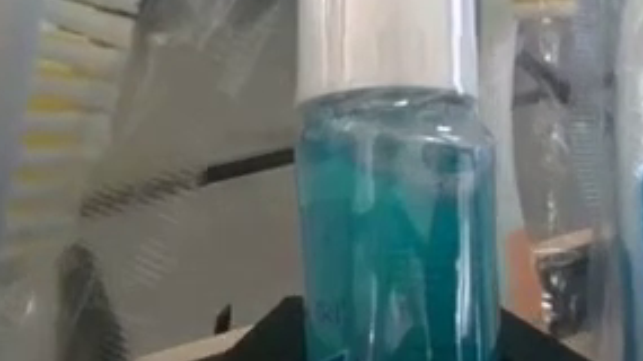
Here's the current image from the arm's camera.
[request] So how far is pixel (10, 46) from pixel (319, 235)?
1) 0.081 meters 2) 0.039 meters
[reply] 2) 0.039 meters
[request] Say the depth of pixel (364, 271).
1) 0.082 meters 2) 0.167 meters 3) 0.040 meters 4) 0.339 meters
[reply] 1) 0.082 meters
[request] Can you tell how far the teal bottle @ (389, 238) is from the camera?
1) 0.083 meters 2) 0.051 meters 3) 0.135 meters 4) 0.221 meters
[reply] 1) 0.083 meters
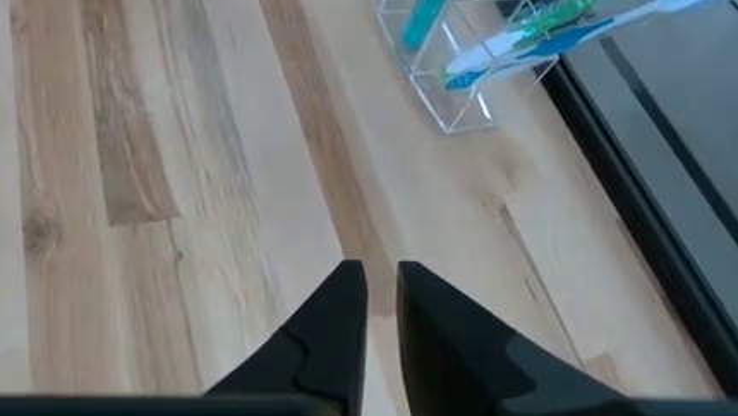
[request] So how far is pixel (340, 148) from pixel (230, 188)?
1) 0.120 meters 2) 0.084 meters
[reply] 2) 0.084 meters
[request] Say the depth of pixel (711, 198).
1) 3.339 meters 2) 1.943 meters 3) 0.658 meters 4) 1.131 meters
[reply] 2) 1.943 meters
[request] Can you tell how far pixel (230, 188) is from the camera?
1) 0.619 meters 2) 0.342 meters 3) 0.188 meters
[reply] 2) 0.342 meters
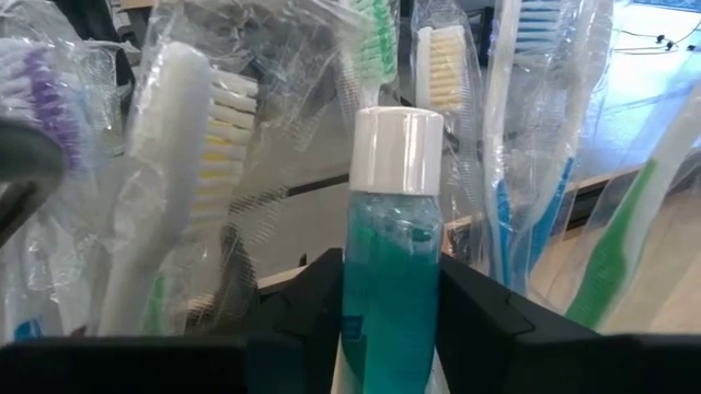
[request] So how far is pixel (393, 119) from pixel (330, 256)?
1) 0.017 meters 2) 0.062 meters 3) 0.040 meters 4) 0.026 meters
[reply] 3) 0.040 meters
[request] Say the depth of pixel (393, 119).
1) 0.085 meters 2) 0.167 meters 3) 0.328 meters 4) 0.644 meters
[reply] 1) 0.085 meters
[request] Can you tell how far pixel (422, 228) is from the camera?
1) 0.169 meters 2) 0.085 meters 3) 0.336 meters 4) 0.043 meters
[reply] 2) 0.085 meters
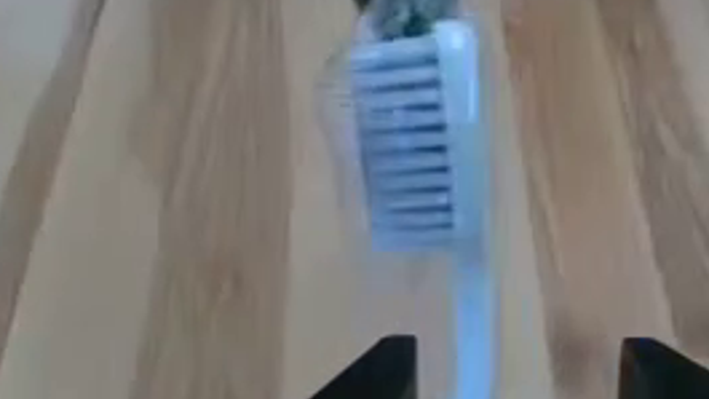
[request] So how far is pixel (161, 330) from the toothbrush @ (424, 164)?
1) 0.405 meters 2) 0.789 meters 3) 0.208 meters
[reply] 3) 0.208 meters
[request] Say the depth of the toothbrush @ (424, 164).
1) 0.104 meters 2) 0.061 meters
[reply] 1) 0.104 meters
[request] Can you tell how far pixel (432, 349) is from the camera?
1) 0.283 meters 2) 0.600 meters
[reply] 1) 0.283 meters
